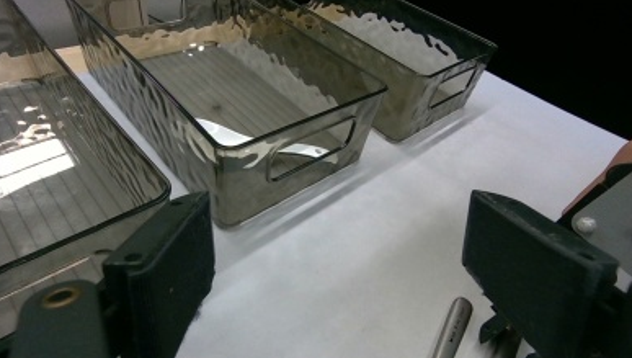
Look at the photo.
Taking the spot at pixel (570, 296) as the reference, the spot at pixel (201, 36) is farther away by 360 mm.
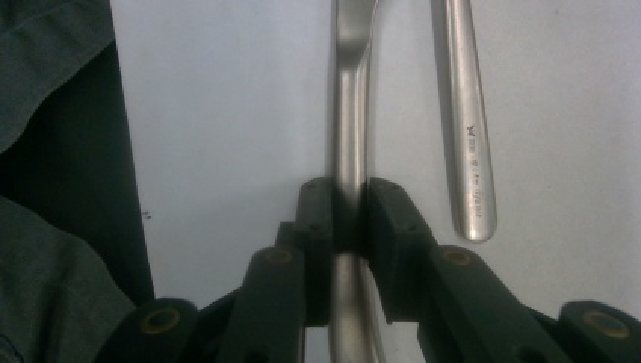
Taking the spot at pixel (286, 93) as the reference, the spot at pixel (97, 74) is farther away by 44 mm.
